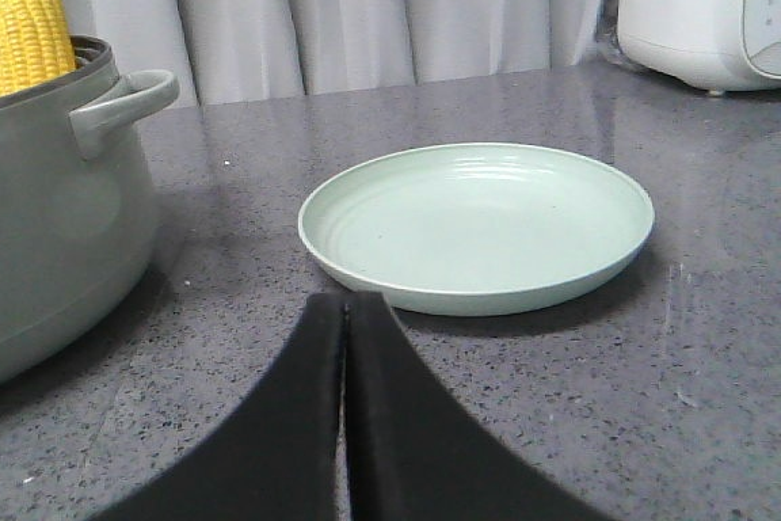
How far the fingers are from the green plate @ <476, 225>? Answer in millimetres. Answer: That's about 306 millimetres.
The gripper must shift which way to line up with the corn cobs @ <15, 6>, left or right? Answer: Left.
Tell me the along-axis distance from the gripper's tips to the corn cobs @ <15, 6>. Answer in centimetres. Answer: About 28.4 centimetres, forward only.
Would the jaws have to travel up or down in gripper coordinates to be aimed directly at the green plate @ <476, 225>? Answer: It's down in the gripper's frame.
